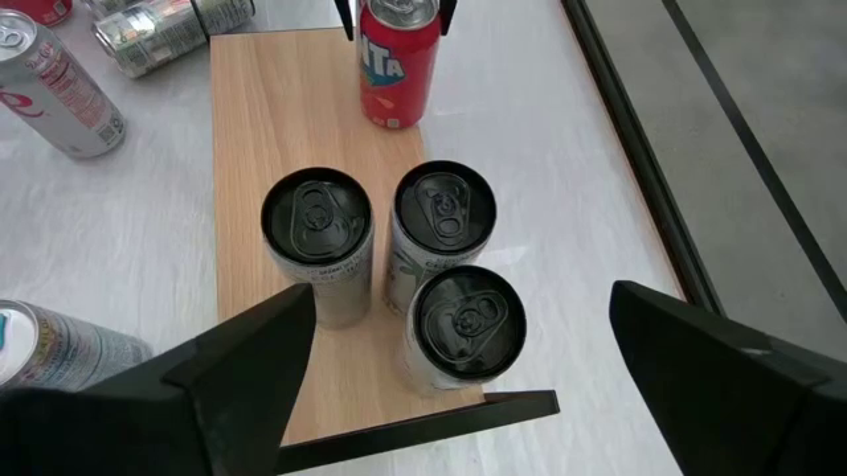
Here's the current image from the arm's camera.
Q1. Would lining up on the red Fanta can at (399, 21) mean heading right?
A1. no

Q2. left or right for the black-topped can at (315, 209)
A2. left

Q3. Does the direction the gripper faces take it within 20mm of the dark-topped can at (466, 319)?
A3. no

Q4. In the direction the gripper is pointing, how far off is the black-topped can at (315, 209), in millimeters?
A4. 110mm

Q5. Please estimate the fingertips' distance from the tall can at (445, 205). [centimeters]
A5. 12.1cm

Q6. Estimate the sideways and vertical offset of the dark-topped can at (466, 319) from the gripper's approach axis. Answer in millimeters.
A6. right 10mm / down 52mm

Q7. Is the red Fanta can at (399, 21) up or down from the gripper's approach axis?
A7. up

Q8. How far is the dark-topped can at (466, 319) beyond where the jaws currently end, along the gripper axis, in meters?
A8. 0.080m

